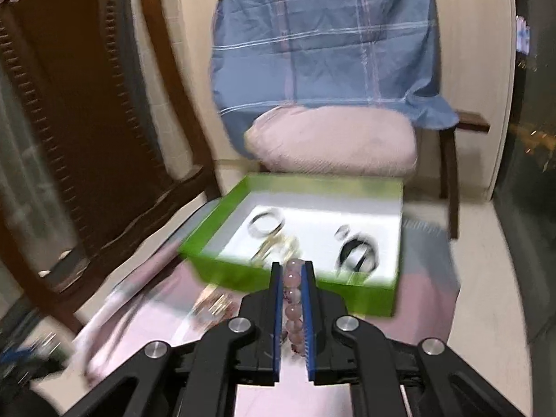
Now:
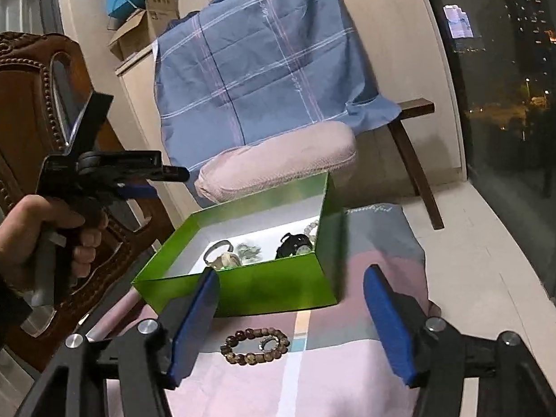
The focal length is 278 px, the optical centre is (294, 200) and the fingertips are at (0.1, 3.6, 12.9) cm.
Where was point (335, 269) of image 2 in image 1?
[395, 288]
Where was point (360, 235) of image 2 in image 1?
[415, 255]
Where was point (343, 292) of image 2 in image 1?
[395, 310]
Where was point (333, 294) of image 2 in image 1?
[390, 312]
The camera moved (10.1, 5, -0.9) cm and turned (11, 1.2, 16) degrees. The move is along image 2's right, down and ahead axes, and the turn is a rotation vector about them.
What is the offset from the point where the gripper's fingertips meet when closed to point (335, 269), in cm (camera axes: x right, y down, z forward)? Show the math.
Same point in image 1: (395, 288)
Lens distortion: too large to triangulate
Depth ≈ 29.4 cm
Right of the camera ≈ 4.5 cm
Down from the camera ≈ 7.5 cm
From the fingertips = (right, down, depth) − fingertips = (4.5, 7.5, 29.4) − (0.1, 3.6, 12.9) = (4.4, 3.9, 16.5) cm
Would closing now pinch that exact spot? no
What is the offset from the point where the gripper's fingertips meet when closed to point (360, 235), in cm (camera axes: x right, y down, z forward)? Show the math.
Same point in image 1: (415, 255)
Lens distortion: too large to triangulate
Depth ≈ 36.1 cm
Right of the camera ≈ 8.9 cm
Down from the camera ≈ 4.6 cm
From the fingertips = (right, down, depth) − fingertips = (8.9, 4.6, 36.1) − (0.1, 3.6, 12.9) = (8.8, 1.0, 23.2) cm
Would closing now pinch that exact spot? no
